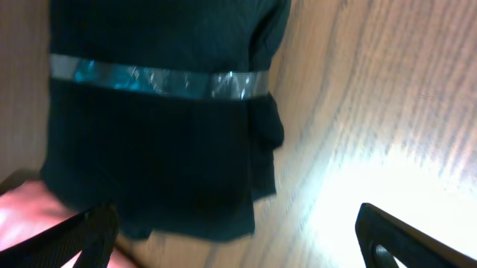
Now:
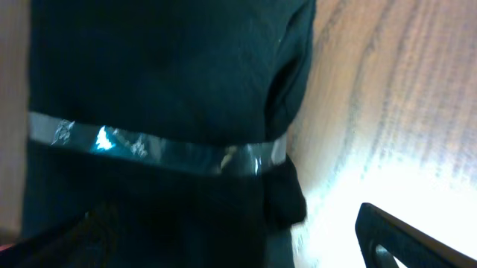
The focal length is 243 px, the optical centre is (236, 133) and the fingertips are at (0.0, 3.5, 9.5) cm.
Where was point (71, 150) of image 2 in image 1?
[89, 84]
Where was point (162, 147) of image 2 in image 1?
[164, 78]
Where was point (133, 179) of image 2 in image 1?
[141, 109]
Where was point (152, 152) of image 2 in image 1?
[156, 83]
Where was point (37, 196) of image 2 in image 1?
[60, 126]
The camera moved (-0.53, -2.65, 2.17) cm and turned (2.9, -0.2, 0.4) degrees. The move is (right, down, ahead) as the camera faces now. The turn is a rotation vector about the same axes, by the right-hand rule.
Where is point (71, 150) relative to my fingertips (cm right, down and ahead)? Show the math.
Match in image 1: (89, 84)
Lens distortion: small
With the camera's turn undone = (89, 84) rotated by (-2.9, 0.2, -0.4) degrees = (91, 98)
Disparity in y = 98 - 150 = -52 px
Pixels from centre = 98 - 133 = -35 px
Depth = (focal length * move down - pixels from centre * move ahead) / disparity = (243 * (-2.65) - (-35) * 2.17) / (-52) = (-643.95 - (-75.95)) / (-52) = -568 / (-52) = 10.9 cm
Right of the camera = (x - centre x) * depth / focal length = (71 - 236) * 10.9 / 243 = -7.4 cm
Down from the camera = (y - centre y) * depth / focal length = (150 - 133) * 10.9 / 243 = 0.8 cm
Offset = (right, down, depth) - fingertips = (-7.4, 0.8, 10.9) - (0.0, 3.5, 9.5) = (-7.4, -2.7, 1.4) cm
Between the fingers? no
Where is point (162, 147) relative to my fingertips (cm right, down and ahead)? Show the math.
Match in image 1: (164, 78)
Lens distortion: small
With the camera's turn undone = (164, 78) rotated by (-2.9, 0.2, -0.4) degrees = (165, 91)
Disparity in y = 91 - 147 = -56 px
Pixels from centre = 91 - 133 = -42 px
Depth = (focal length * move down - pixels from centre * move ahead) / disparity = (243 * (-2.65) - (-42) * 2.17) / (-56) = (-643.95 - (-91.14)) / (-56) = -552.81 / (-56) = 9.9 cm
Right of the camera = (x - centre x) * depth / focal length = (162 - 236) * 9.9 / 243 = -3.0 cm
Down from the camera = (y - centre y) * depth / focal length = (147 - 133) * 9.9 / 243 = 0.6 cm
Offset = (right, down, depth) - fingertips = (-3.0, 0.6, 9.9) - (0.0, 3.5, 9.5) = (-3.0, -2.9, 0.4) cm
Between the fingers? no
